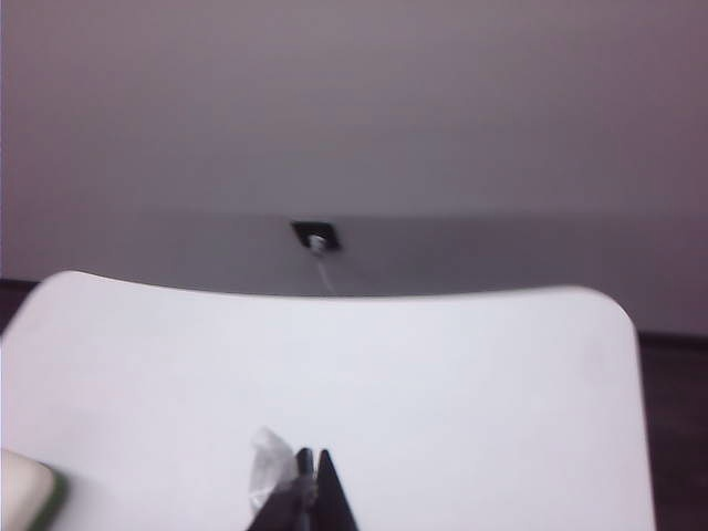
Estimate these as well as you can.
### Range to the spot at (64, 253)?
1.368 metres

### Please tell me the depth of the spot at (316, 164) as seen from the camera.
0.857 metres

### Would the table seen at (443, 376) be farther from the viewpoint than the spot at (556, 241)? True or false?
false

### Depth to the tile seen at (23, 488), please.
0.441 metres

